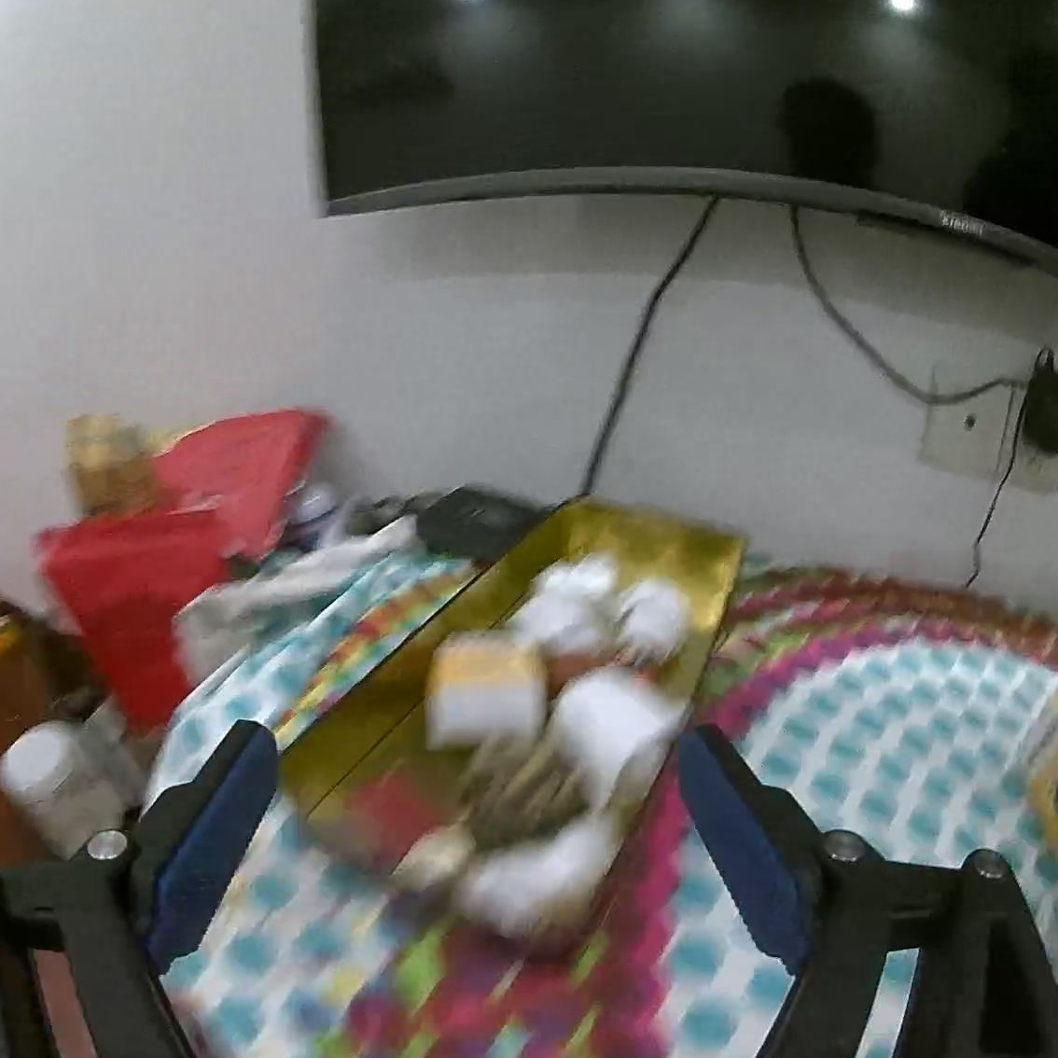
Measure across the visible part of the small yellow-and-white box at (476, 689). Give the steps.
Real size ~ 5.6 cm
Edge pixels: (426, 692), (546, 685)
Apparent size = sqrt((546 - 426)**2 + (692 - 685)**2) = 120 px
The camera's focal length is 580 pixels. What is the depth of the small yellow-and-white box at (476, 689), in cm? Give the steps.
Depth = focal length * real size / apparent size = 580 * 5.6 / 120 = 27.1 cm
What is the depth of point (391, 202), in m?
0.371
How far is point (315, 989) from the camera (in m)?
0.189
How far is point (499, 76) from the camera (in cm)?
28.8
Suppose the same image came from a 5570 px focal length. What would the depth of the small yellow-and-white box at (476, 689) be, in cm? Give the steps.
Depth = focal length * real size / apparent size = 5570 * 5.6 / 120 = 259.9 cm
